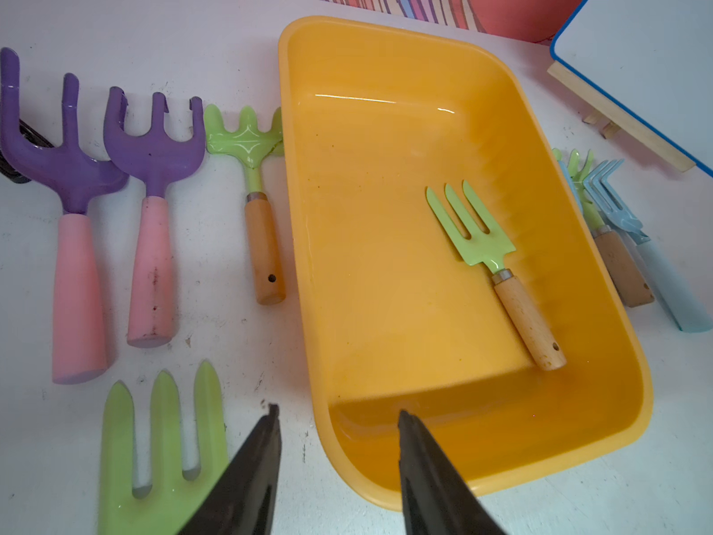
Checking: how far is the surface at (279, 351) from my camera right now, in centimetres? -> It's roughly 22.3 centimetres from the lens.
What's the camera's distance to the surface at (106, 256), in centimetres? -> Roughly 20.9 centimetres.
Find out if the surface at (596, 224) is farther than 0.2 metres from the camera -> yes
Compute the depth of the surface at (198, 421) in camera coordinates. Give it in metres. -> I'd estimate 0.190 metres.
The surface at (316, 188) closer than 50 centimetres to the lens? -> yes
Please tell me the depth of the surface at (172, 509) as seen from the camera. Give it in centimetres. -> 17.0 centimetres from the camera.
